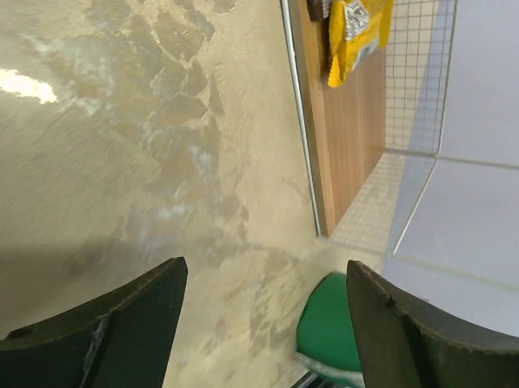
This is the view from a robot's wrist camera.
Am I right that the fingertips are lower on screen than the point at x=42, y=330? no
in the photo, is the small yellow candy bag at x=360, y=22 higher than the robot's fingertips yes
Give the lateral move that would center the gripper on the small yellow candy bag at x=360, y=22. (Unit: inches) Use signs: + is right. 2.7
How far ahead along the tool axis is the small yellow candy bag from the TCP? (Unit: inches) 7.7
